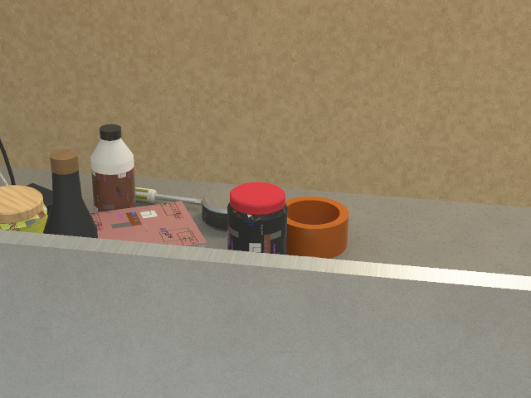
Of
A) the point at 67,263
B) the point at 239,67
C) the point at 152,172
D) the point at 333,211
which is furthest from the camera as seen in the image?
the point at 152,172

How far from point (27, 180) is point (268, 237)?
489 millimetres

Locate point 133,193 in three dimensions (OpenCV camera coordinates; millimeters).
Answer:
(-189, -8, 1408)

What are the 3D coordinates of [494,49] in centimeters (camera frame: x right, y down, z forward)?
(38.6, -25.3, 166.7)

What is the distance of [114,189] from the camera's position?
4.539ft

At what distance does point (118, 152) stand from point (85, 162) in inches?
20.92

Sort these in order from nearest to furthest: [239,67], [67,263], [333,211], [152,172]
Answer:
[67,263] < [333,211] < [239,67] < [152,172]

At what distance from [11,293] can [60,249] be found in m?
0.061

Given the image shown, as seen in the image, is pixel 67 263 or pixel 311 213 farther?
pixel 311 213

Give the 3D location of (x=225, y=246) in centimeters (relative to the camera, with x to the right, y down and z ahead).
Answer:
(-5.6, 6.6, 136.7)

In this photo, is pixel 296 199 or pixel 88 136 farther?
pixel 88 136

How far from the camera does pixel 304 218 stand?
4.608 ft

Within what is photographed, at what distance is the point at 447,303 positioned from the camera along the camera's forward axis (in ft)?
2.299

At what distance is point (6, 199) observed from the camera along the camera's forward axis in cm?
122.1

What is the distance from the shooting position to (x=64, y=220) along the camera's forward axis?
1.078 m

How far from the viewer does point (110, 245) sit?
738mm

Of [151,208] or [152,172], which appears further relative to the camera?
[152,172]

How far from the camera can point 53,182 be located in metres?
1.072

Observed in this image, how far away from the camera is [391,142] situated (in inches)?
69.60

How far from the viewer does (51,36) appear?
178.6 centimetres

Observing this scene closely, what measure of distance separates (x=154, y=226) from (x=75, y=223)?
0.274 meters

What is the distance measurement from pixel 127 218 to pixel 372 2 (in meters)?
0.594

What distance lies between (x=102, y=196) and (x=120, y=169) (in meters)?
0.050
